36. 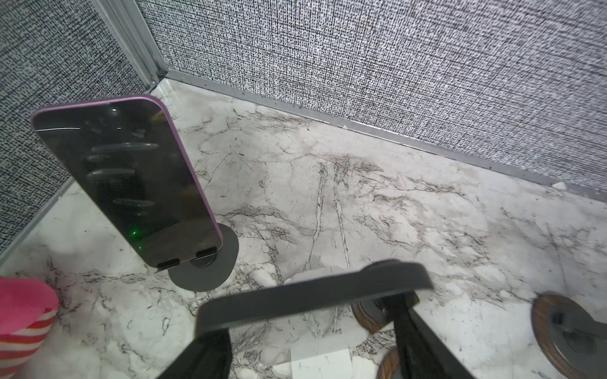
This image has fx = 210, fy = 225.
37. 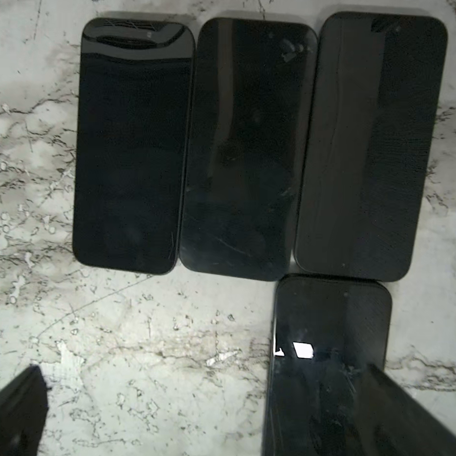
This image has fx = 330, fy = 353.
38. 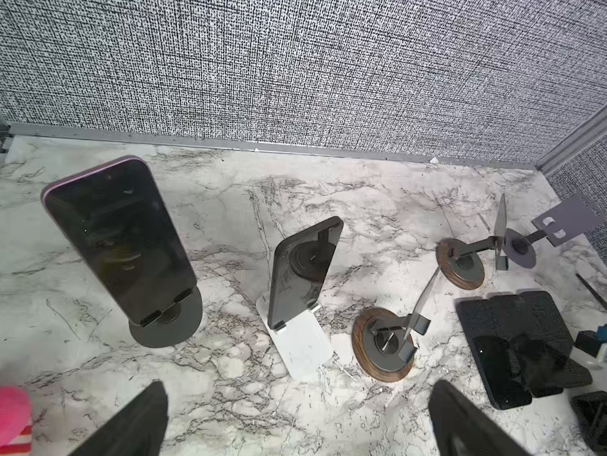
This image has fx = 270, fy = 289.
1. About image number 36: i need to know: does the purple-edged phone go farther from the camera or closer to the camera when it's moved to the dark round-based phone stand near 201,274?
farther
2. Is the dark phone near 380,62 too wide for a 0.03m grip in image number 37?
yep
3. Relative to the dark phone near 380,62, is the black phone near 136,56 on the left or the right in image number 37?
left
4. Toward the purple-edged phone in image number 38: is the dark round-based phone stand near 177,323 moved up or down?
up
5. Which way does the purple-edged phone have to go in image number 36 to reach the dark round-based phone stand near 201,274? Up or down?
down
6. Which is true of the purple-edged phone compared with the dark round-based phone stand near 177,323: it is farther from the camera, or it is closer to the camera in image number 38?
closer
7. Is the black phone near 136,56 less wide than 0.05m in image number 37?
nope
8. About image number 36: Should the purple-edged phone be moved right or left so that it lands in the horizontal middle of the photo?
right
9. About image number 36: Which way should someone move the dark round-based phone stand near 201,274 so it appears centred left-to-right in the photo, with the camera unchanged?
right
